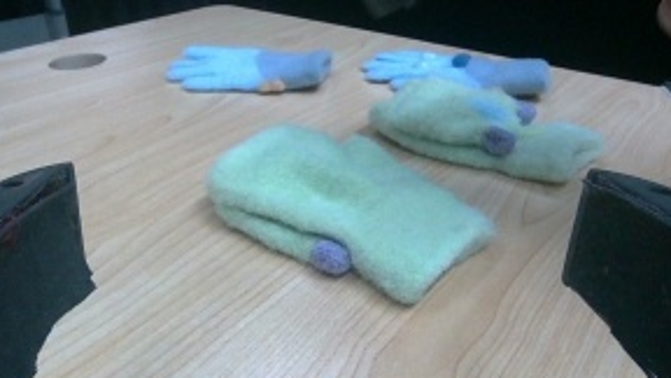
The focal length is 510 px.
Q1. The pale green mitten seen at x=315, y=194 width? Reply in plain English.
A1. 0.106 metres, roughly.

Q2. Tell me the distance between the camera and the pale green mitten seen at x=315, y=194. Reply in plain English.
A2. 0.216 metres from the camera.

